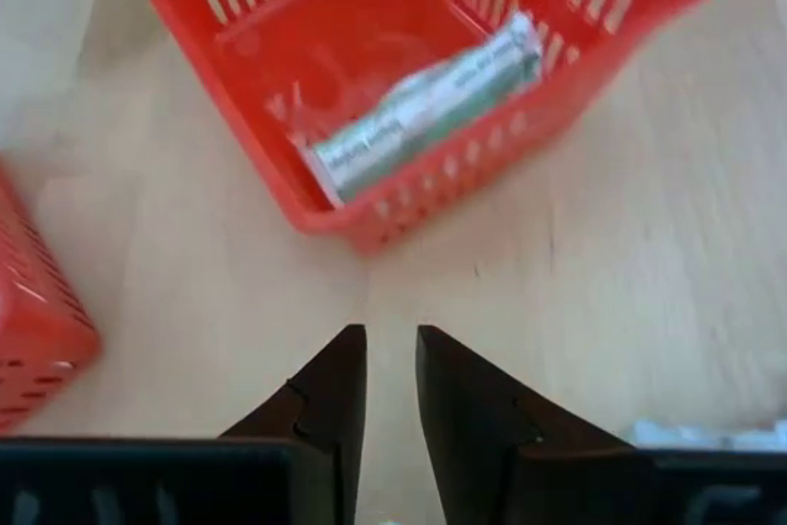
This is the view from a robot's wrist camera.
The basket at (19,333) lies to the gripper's left.
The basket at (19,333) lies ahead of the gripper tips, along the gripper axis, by 0.014 m.
